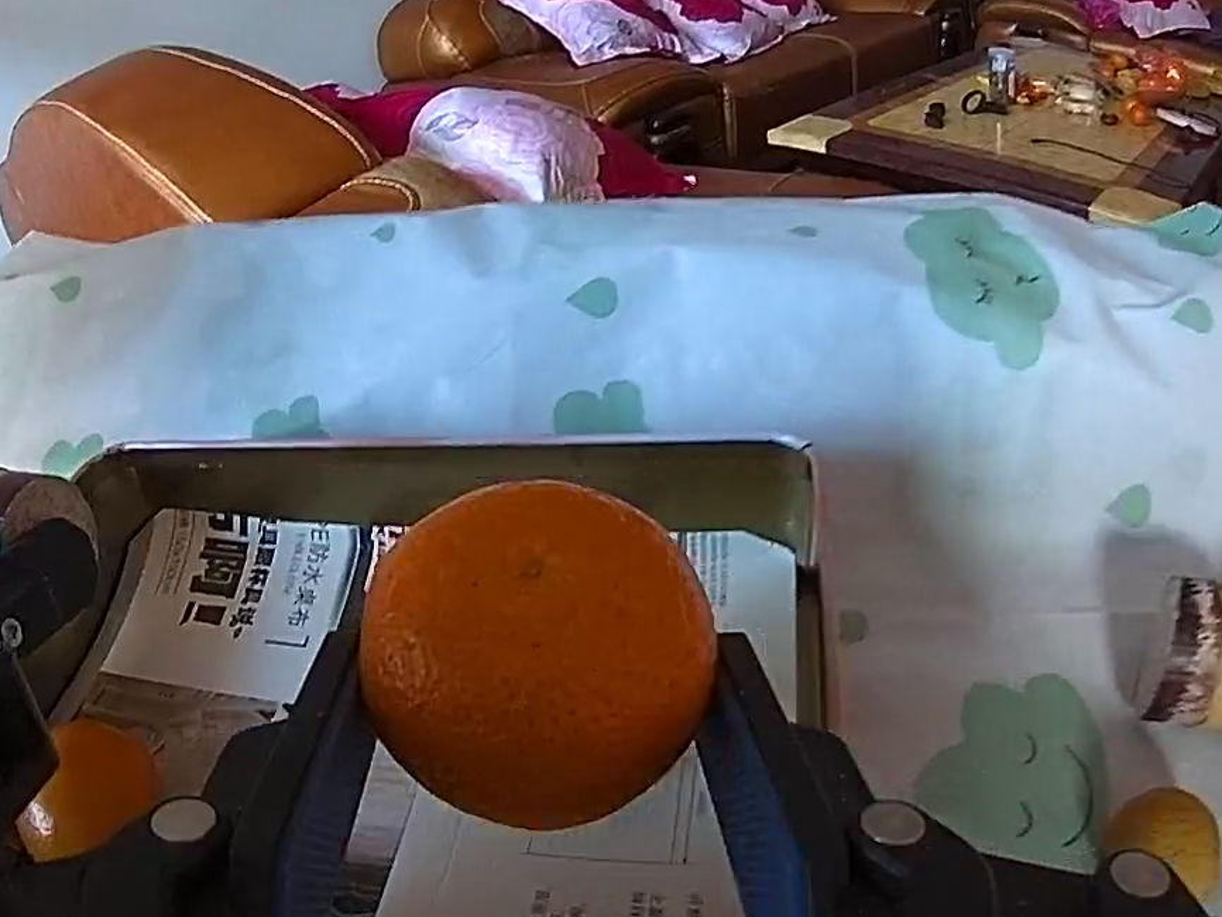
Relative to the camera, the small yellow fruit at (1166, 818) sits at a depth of 11.6 cm.
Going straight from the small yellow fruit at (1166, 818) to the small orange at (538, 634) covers 12.6 cm.
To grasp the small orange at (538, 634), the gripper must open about 4.5 cm.
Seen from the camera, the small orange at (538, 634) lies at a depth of 10.4 cm.
